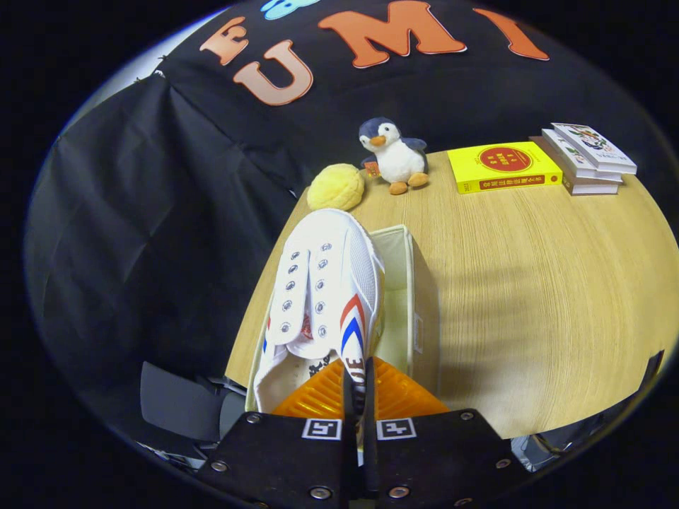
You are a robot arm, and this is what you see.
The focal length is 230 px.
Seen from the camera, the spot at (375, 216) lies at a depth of 567 millimetres.
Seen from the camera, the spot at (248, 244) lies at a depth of 1056 millimetres.
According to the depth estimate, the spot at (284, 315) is 151 millimetres from the camera.
